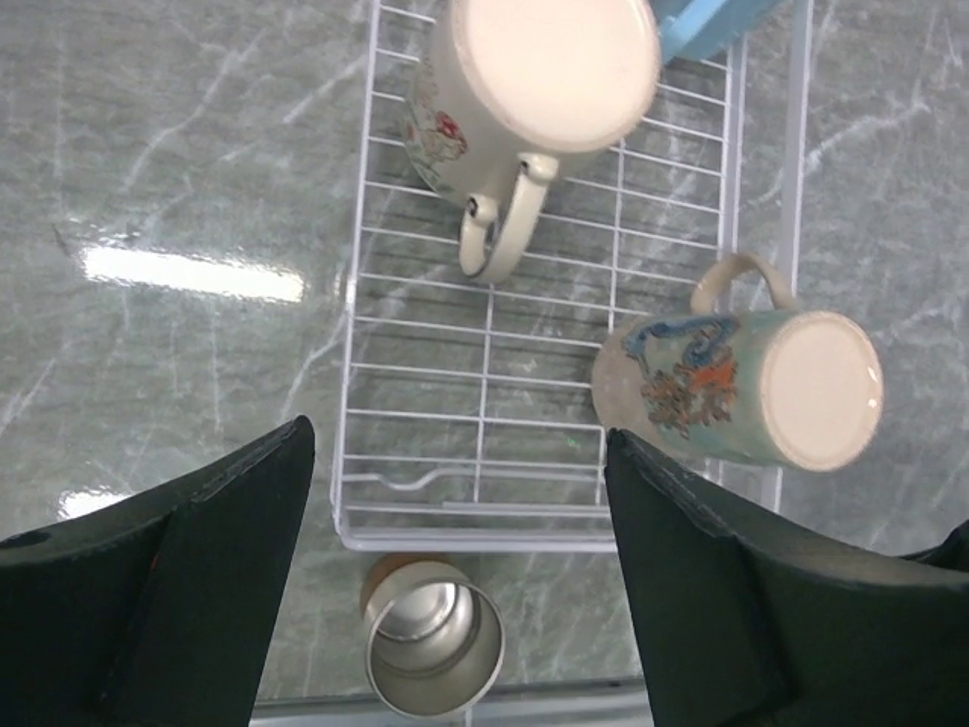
Input: The white cup at x=526, y=87: left or right of the hand?
(A) right
(B) left
Output: (A)
Input: left or right for the light blue mug
(A) right
(B) left
Output: (A)
Input: Quick one: fingertip distance to the rack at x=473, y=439?
(A) 12.7 cm
(B) 114.3 cm
(C) 26.4 cm
(D) 54.9 cm
Output: (C)
